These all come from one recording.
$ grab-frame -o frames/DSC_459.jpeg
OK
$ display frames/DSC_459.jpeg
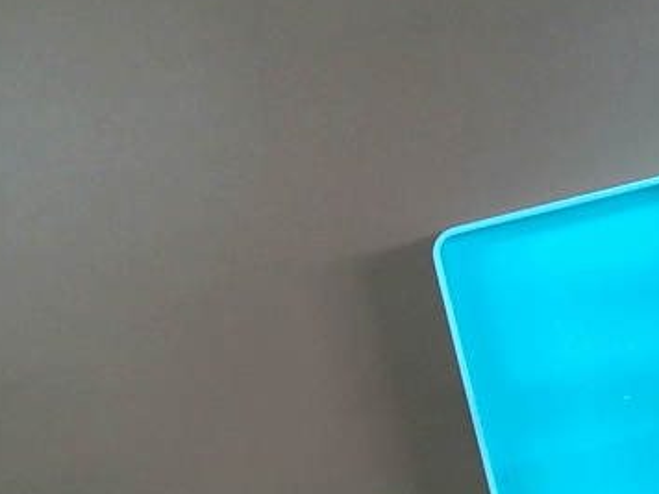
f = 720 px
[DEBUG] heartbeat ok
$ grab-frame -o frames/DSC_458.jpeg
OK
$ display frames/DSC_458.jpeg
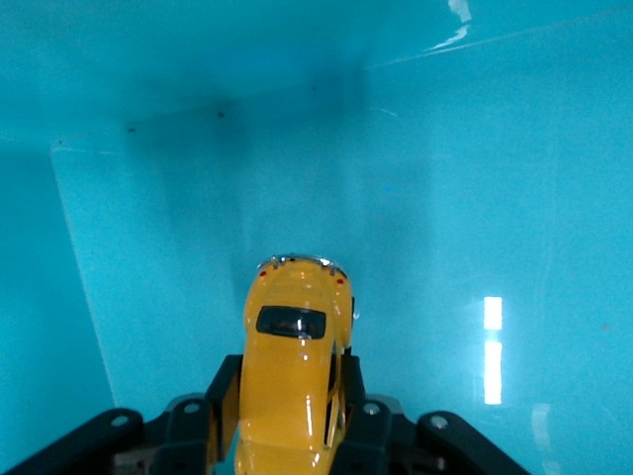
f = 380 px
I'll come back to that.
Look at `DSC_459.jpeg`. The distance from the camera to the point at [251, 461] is 537 millimetres.
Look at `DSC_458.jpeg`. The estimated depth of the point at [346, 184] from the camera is 174 millimetres.
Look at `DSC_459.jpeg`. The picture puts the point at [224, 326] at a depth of 529 millimetres.
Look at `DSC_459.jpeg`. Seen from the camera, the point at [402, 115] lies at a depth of 506 millimetres.
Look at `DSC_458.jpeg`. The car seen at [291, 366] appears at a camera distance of 138 millimetres.
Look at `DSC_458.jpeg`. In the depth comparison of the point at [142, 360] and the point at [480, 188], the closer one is the point at [480, 188].
